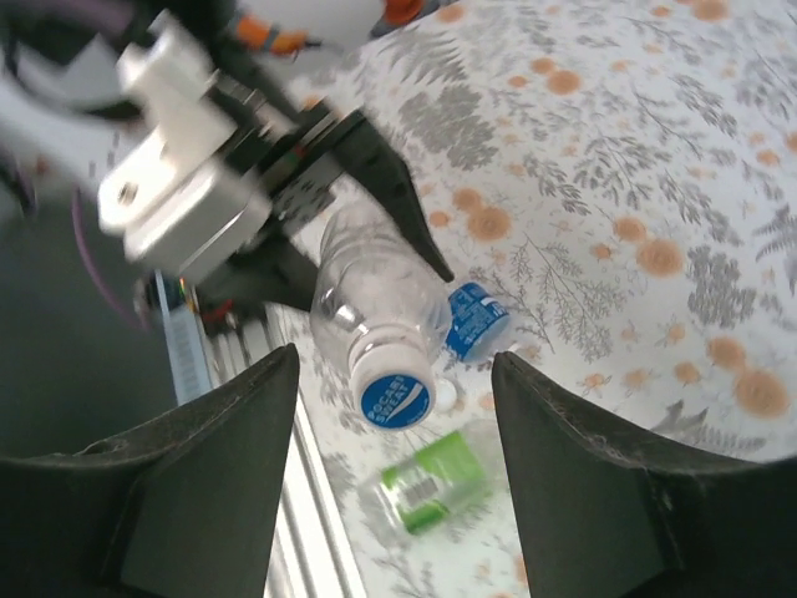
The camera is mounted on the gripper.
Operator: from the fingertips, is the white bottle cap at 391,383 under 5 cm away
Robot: yes
